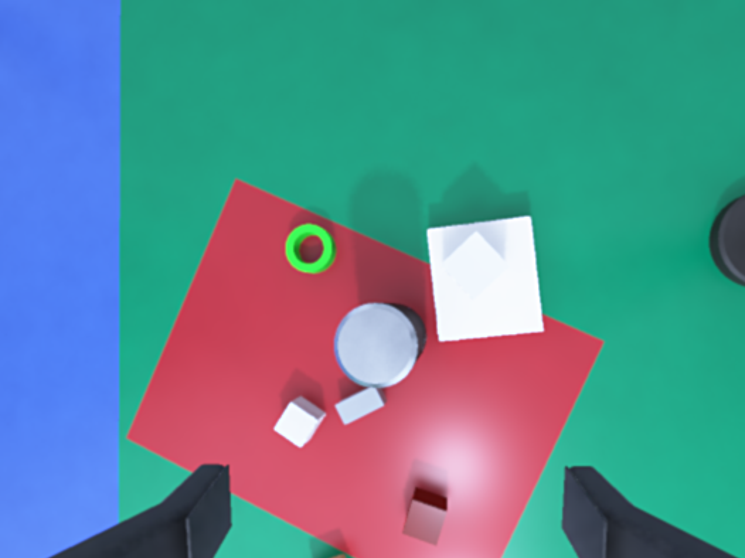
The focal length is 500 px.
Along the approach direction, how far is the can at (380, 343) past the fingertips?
25.0 centimetres.
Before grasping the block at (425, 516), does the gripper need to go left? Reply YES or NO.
NO.
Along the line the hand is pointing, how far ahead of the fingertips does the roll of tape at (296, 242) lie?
38.3 centimetres.
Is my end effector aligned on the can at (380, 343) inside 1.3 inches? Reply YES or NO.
YES.
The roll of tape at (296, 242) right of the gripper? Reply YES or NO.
NO.
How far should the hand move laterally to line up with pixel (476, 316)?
7.4 centimetres to the right.
